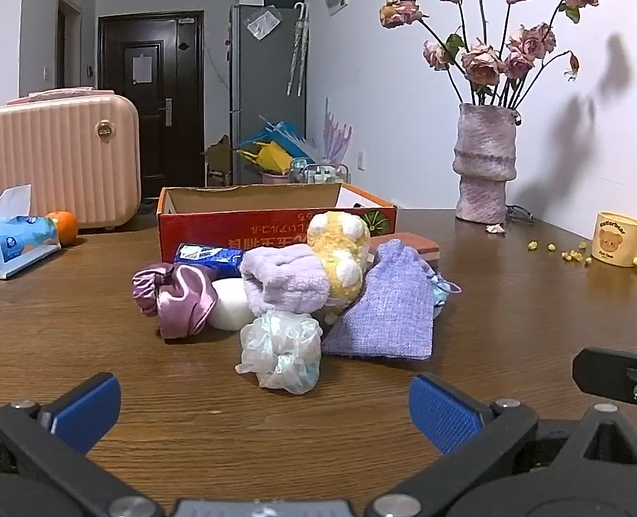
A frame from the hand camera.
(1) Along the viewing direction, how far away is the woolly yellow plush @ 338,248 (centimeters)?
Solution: 41.6 centimeters
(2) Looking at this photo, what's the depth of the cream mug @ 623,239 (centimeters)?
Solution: 64.5 centimeters
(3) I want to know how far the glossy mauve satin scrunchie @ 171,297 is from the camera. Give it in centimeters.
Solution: 37.7 centimeters
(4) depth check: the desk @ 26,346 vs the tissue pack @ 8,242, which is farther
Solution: The tissue pack
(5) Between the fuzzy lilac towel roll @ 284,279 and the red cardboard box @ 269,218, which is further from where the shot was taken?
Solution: The red cardboard box
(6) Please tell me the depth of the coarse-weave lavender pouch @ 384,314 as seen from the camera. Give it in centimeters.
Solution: 37.4 centimeters
